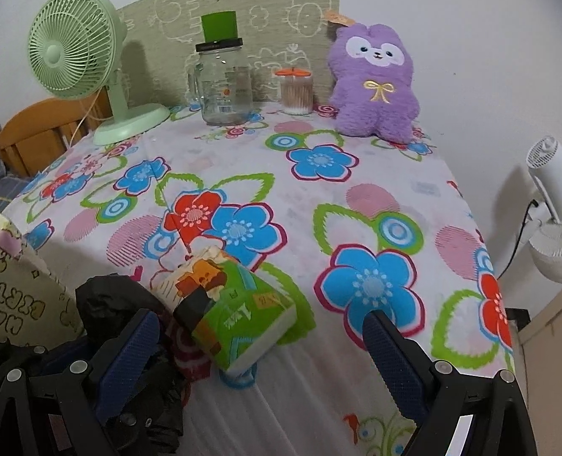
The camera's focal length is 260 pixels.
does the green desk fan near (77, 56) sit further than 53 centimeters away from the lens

no

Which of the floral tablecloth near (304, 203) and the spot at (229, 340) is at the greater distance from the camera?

the floral tablecloth near (304, 203)

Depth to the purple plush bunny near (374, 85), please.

30.9 centimeters

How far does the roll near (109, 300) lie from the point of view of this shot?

10.8 centimeters

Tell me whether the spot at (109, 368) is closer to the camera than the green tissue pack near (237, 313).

yes

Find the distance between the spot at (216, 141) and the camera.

34.5 centimeters

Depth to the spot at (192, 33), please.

39.8 centimeters

